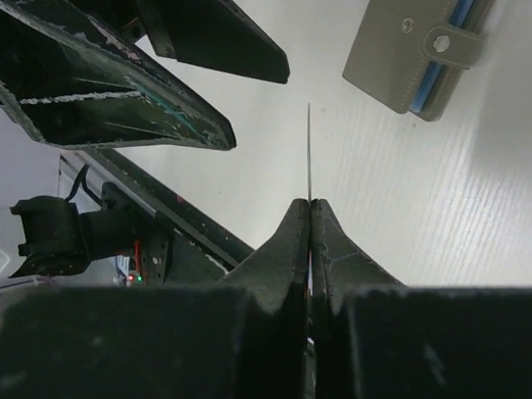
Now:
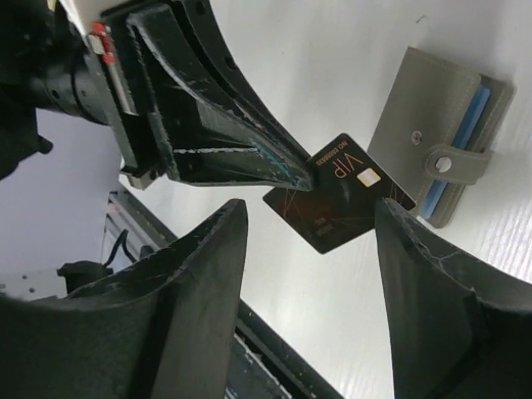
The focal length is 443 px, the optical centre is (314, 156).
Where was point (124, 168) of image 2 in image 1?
moved
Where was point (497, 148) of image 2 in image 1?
[493, 29]
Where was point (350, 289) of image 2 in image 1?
[336, 193]
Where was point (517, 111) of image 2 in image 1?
out of view
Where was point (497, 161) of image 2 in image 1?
[493, 42]
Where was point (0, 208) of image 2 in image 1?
out of view
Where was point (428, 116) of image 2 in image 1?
[421, 0]
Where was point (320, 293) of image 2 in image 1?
hidden
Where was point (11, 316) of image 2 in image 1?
on the gripper
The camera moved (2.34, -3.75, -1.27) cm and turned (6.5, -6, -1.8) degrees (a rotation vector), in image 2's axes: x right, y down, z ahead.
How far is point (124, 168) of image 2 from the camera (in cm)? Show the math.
In image 1: it moved, so can't triangulate
Depth ≈ 24.6 cm
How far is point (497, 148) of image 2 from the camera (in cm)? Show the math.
In image 1: (493, 29)
Lens distortion: small
Corrected for the turn = (493, 29) rotated by (-6.5, 6, 1.8) degrees = (547, 84)
Parallax in y = 84 − 148 = -64 px
Pixels from centre = 84 − 156 = -72 px
Depth = (focal length × move down − pixels from centre × move ahead) / parallax = (443 × (-3.75) − (-72) × (-1.27)) / (-64) = (-1661.25 − 91.44) / (-64) = -1752.69 / (-64) = 27.4 cm
